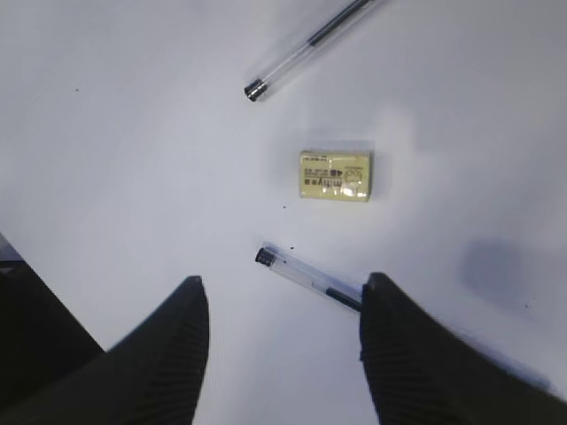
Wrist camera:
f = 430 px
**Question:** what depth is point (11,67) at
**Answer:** approximately 25.5 centimetres

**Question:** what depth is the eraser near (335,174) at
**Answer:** approximately 19.6 centimetres

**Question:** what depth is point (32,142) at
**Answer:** approximately 26.0 centimetres

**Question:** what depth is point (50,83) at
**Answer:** approximately 24.8 centimetres

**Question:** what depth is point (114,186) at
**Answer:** approximately 24.8 centimetres

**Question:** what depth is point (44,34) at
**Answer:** approximately 24.3 centimetres

